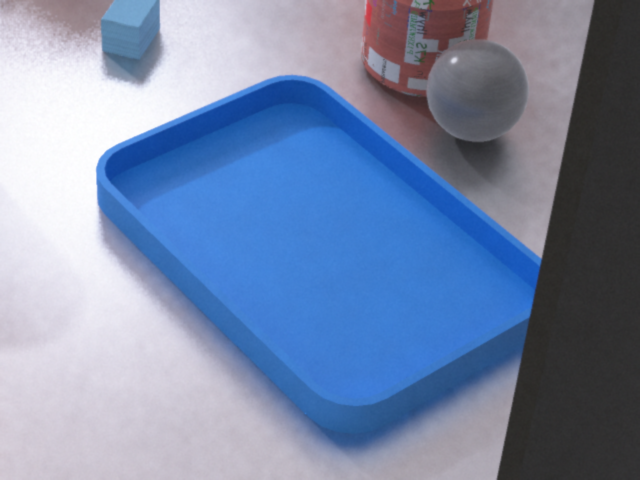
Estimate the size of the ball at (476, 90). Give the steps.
Actual span ≈ 6.5 cm
Opposite edges: (441, 126), (513, 54)
Span in the image = √((513 - 441)² + (126 - 54)²) = 102 px
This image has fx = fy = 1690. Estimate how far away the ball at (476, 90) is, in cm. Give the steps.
Depth = focal length · actual span / span in the image = 1690 · 6.5 / 102 = 107.7 cm
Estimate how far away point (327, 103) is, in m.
1.117
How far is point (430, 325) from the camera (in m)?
0.988
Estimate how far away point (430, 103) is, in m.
1.100
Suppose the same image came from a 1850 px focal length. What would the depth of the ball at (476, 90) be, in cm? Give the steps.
Depth = focal length · actual span / span in the image = 1850 · 6.5 / 102 = 117.9 cm
